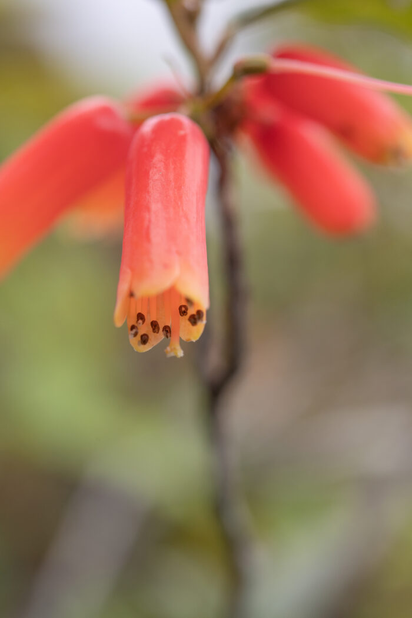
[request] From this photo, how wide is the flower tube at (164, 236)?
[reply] 0.9 centimetres.
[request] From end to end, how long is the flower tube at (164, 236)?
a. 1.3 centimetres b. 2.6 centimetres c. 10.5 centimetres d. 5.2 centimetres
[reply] b. 2.6 centimetres
